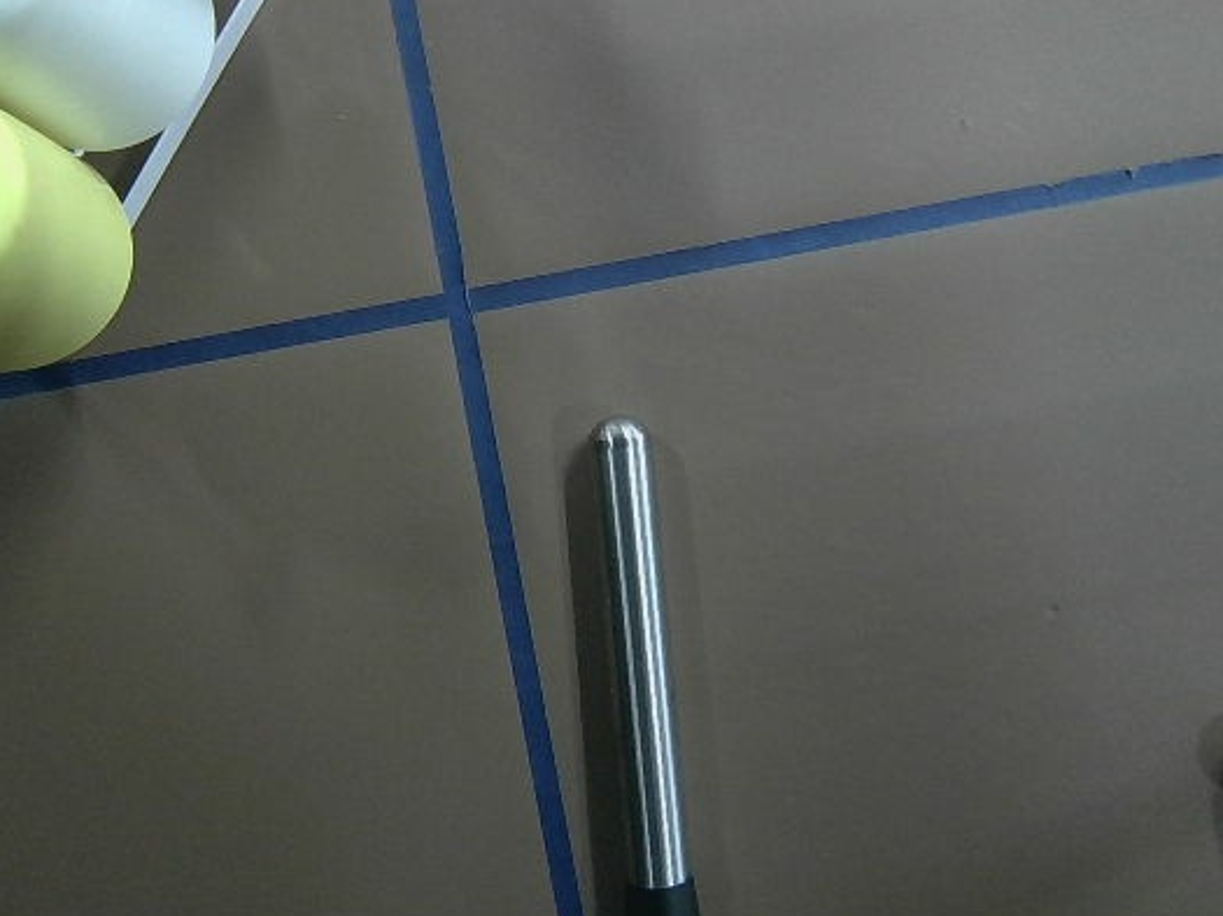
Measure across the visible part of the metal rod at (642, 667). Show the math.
Real span ≈ 17.3 cm
Edges: (620, 419), (662, 886)
Span in pixels = √((662 − 620)² + (886 − 419)²) = 469 px
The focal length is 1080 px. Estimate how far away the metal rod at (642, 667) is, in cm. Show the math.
Distance from the camera = focal length × real span / span in pixels = 1080 × 17.3 / 469 = 39.8 cm
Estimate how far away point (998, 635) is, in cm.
41.9
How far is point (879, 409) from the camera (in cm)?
41.9
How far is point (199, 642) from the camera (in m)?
0.419
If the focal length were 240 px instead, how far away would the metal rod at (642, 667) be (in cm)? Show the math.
Distance from the camera = focal length × real span / span in pixels = 240 × 17.3 / 469 = 8.9 cm
